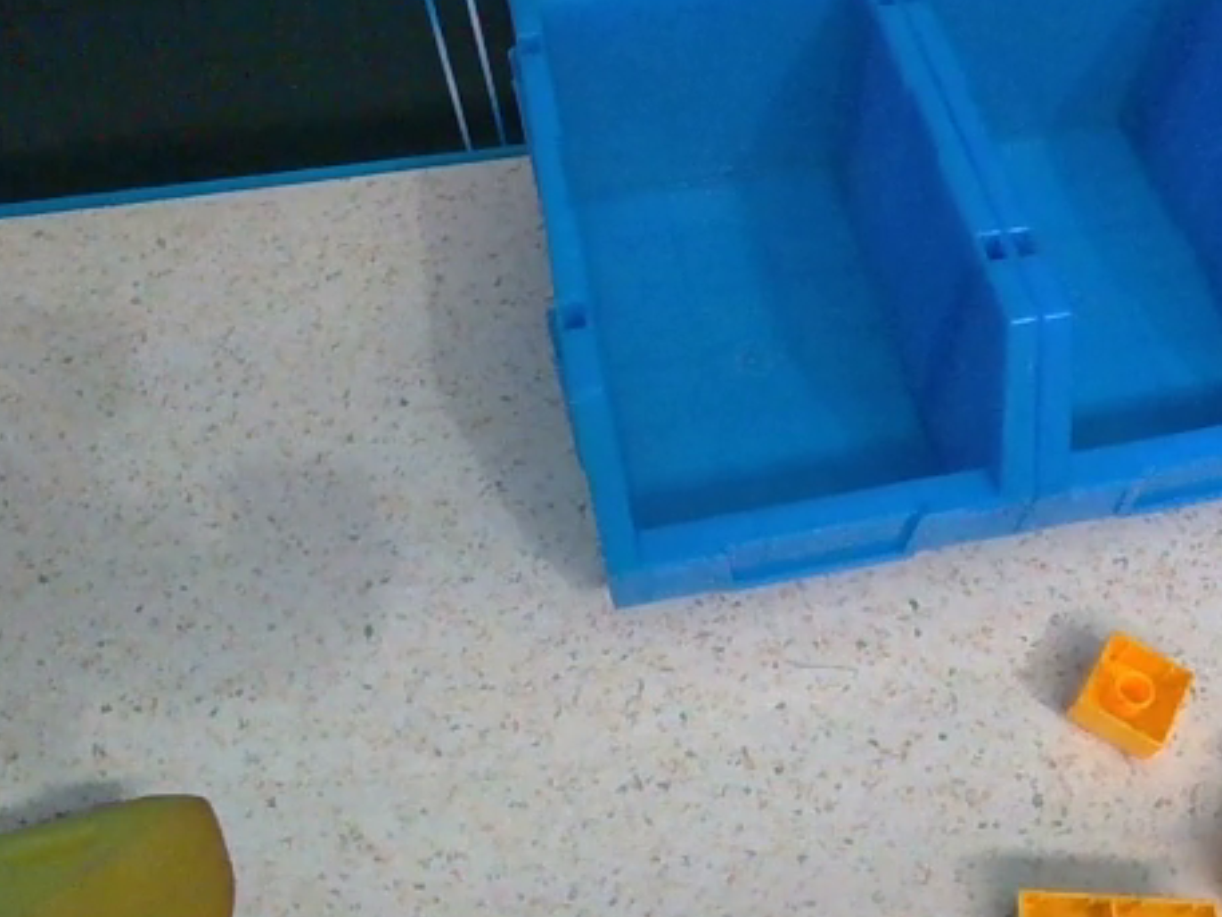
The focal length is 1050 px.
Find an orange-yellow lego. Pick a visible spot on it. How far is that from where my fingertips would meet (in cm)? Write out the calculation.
Where the fingertips would meet: at (738, 856), depth: about 9.3 cm
Orange-yellow lego: at (1132, 696), depth: about 37.3 cm
Forward = object depth - fingertip depth = 37.3 - 9.3 = 28.0 cm
Right of the fingertips: about 14.6 cm
Down from the fingertips: about 4.6 cm
Distance = sqrt(forward^2 + right^2 + down^2) = sqrt(28.0^2 + 14.6^2 + 4.6^2) = 31.9 cm
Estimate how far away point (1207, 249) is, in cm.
47.2
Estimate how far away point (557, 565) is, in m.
0.415
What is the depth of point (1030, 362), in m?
0.344
